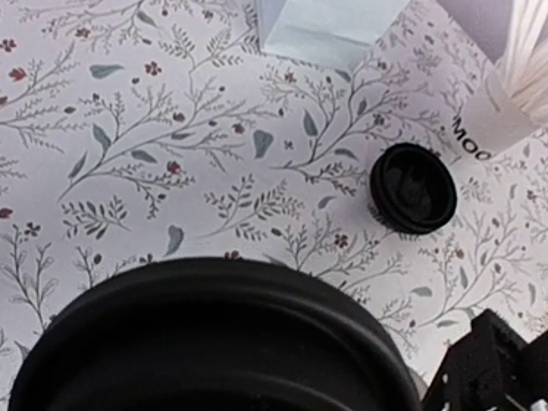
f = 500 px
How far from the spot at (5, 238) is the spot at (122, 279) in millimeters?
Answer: 305
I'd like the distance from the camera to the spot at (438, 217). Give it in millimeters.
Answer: 465
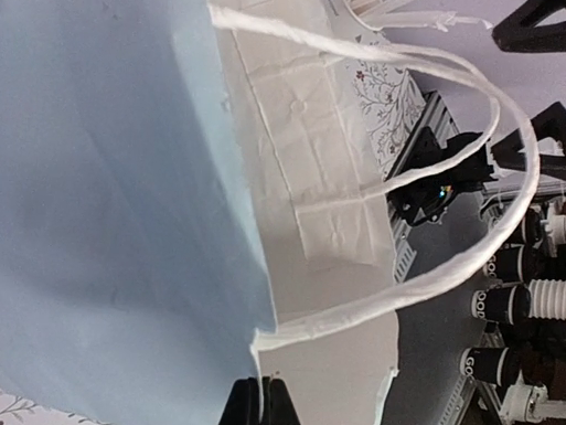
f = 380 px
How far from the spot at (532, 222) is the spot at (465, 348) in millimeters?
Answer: 324
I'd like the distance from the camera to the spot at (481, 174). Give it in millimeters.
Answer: 497
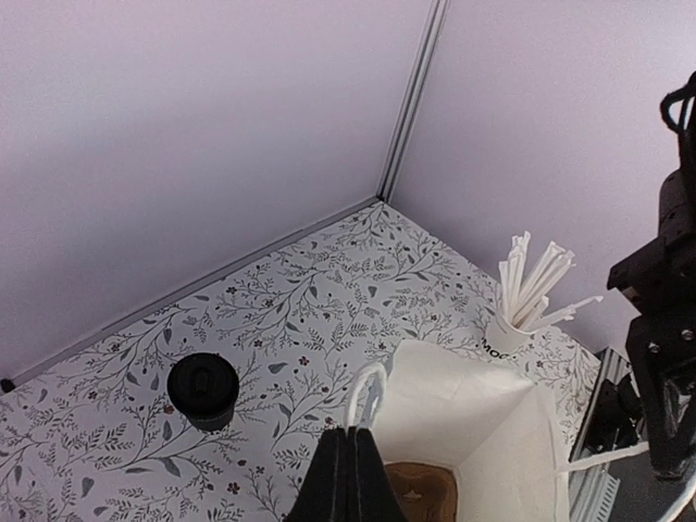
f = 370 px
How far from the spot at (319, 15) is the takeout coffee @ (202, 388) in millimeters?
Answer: 575
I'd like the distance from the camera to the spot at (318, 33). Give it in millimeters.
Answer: 541
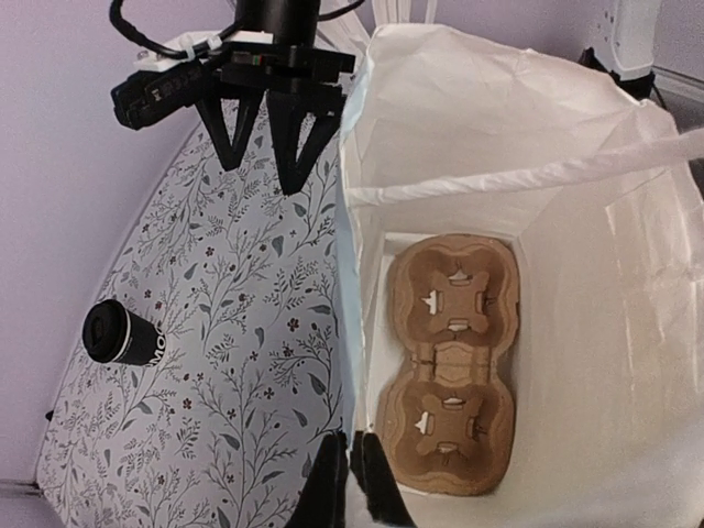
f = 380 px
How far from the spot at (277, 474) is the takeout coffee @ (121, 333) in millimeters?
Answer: 263
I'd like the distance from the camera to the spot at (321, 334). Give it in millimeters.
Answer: 451
